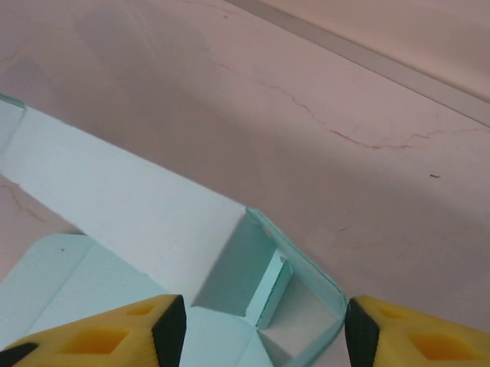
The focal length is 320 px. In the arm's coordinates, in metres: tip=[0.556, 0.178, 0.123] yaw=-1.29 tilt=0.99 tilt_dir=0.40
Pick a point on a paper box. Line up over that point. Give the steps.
Paper box: at (265, 310)
Going straight down, the gripper lands at: (296, 342)
Gap right in the picture ≈ -0.017 m
Gap up in the picture ≈ 0.016 m
Picture right, in the arm's axes = (cos(yaw), sin(yaw)) = (cos(-1.29), sin(-1.29)) = (0.277, -0.961)
Picture up, in the arm's axes = (-sin(yaw), cos(yaw)) = (0.961, 0.277)
Move = gap right × picture right + gap up × picture up = -0.017 × (0.277, -0.961) + 0.016 × (0.961, 0.277) = (0.011, 0.021) m
New position = tip + move = (0.556, 0.178) + (0.011, 0.021) = (0.567, 0.199) m
Distance to move = √(0.011² + 0.021²) = 0.024 m
Lined up before moving (within 0.02 m)? 0.024 ≥ 0.02, so no
